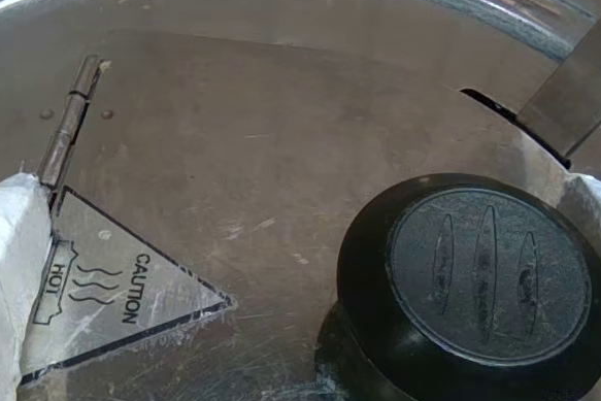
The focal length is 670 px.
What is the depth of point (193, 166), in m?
0.151
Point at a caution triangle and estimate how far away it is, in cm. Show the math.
Pixel: (123, 295)
Edge pixels: (68, 365), (150, 244)
Size in pixels = sqrt((150 - 68)^2 + (365 - 244)^2) = 146 px
Actual size ≈ 3.0 cm
Distance from the camera = focal length * actual size / size in pixels = 670 * 3.0 / 146 = 13.8 cm
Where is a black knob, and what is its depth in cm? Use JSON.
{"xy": [475, 310], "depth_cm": 10.6}
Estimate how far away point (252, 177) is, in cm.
15.1
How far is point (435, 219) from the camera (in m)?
0.113
